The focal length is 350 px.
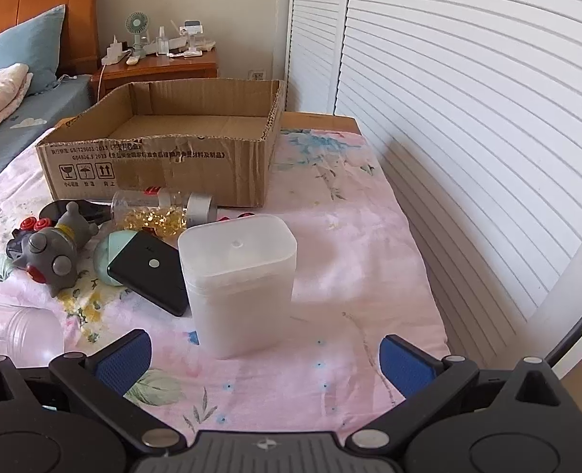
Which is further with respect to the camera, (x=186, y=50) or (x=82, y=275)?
(x=186, y=50)

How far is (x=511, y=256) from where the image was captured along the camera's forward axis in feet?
1.227

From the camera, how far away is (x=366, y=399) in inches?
8.10

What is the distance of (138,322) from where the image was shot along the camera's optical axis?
0.796 feet

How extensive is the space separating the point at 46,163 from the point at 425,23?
57.2 cm

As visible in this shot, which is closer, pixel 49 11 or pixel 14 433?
pixel 14 433

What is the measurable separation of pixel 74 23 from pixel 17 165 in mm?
1079

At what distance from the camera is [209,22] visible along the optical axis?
54.00 inches

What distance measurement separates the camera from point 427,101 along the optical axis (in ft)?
1.689

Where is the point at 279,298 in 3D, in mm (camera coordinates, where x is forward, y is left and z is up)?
(207, 6, -36)

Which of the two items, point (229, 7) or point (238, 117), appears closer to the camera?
point (238, 117)

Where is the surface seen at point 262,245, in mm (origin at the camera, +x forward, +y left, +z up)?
(198, 16, -5)

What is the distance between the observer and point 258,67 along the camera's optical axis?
157.1cm

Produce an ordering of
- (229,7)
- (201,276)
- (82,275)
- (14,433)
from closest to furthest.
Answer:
(14,433) → (201,276) → (82,275) → (229,7)

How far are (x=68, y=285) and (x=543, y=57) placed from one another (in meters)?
0.520

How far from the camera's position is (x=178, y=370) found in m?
0.216

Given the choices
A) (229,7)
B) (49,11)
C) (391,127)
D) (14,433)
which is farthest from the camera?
(229,7)

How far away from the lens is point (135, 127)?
48.8 cm

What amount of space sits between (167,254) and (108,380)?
19.0 cm

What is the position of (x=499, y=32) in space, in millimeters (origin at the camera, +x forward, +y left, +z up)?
(328, -260, 252)

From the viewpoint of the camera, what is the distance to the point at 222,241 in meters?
0.199

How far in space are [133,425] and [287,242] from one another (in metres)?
0.151

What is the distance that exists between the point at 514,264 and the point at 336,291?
0.826ft
